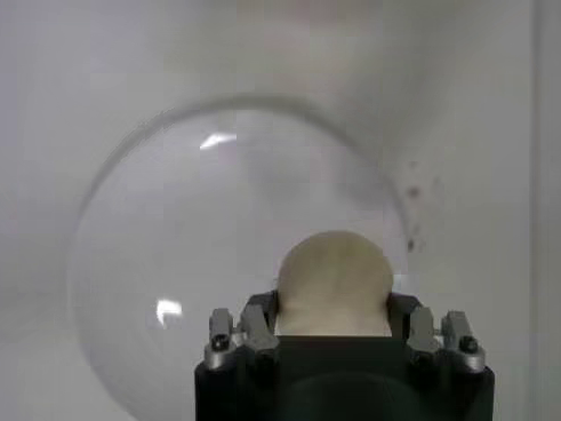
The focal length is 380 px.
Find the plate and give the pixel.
[184, 263]
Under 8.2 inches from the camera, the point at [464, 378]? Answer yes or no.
yes
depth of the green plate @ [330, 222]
not in the image
